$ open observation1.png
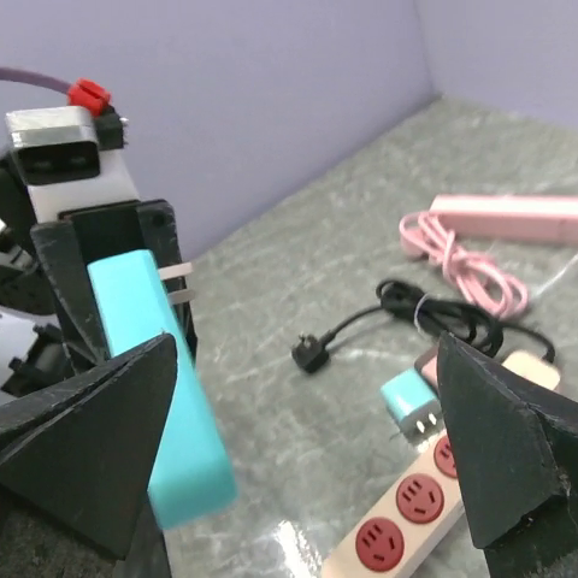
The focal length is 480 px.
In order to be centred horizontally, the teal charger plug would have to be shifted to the left.
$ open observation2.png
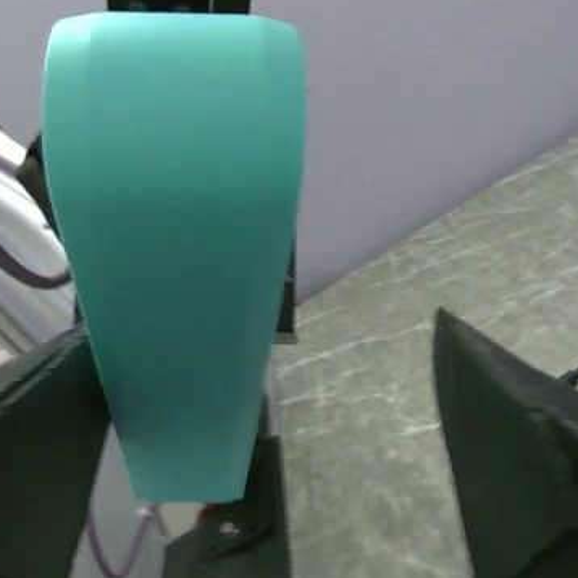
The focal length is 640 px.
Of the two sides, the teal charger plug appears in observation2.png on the left.
